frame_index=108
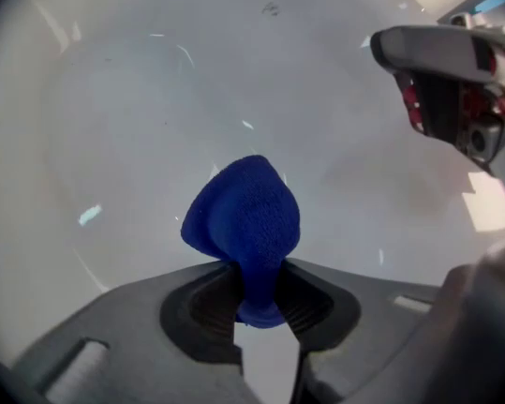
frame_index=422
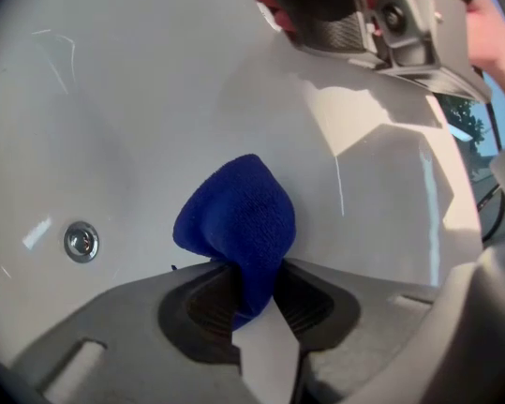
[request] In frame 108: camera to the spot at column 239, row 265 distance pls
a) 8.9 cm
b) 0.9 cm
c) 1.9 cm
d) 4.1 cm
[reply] a
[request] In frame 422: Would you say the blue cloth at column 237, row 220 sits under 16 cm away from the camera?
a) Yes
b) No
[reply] a
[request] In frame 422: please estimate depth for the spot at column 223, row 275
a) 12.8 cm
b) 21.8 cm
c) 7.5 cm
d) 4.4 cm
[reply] c
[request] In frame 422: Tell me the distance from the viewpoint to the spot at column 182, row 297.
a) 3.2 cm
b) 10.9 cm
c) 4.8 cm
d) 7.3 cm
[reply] c
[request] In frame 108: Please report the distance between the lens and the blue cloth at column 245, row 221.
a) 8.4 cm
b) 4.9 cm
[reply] a
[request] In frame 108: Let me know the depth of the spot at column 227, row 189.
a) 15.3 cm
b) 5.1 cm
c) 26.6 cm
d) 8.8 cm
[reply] d
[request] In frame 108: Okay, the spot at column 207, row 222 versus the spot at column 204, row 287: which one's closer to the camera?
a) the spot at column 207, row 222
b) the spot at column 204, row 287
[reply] b
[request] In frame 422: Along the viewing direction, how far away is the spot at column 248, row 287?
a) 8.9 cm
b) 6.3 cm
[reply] a
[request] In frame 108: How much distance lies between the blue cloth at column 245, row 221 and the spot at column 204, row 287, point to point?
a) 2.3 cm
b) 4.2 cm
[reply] b
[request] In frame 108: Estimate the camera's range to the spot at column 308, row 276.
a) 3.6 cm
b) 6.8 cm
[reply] b
